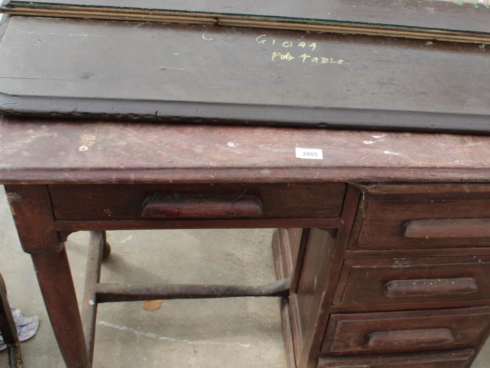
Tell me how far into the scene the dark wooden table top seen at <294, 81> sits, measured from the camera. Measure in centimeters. Its depth is about 142.7 cm.
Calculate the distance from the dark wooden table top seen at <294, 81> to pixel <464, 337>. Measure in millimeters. approx 683 mm
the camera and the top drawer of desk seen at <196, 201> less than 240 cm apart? yes
